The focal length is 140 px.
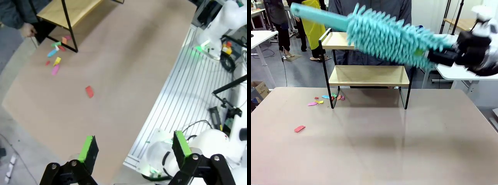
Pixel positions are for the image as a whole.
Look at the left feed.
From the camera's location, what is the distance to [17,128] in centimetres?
122.3

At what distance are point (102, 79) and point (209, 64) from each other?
2.425 ft

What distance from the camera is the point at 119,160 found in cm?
49.1

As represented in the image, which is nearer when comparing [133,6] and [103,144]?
[103,144]

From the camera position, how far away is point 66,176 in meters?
0.08

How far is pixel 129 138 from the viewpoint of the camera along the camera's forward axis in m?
0.52

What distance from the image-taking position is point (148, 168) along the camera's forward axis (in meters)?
0.61

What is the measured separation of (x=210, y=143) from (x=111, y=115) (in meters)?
0.36

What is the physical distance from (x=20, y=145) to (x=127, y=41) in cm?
155.2

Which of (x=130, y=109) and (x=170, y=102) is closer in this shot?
(x=130, y=109)

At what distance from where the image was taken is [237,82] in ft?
1.56

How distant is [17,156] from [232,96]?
214.1 centimetres

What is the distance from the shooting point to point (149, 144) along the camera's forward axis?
2.149 ft

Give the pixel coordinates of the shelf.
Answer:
[69, 11]

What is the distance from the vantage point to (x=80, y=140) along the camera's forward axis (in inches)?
19.28

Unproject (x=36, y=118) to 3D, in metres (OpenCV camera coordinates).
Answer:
(-0.361, 0.093, 0.483)

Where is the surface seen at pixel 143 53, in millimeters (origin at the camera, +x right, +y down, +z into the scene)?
(80, -190, 612)

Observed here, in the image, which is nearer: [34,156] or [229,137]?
[229,137]
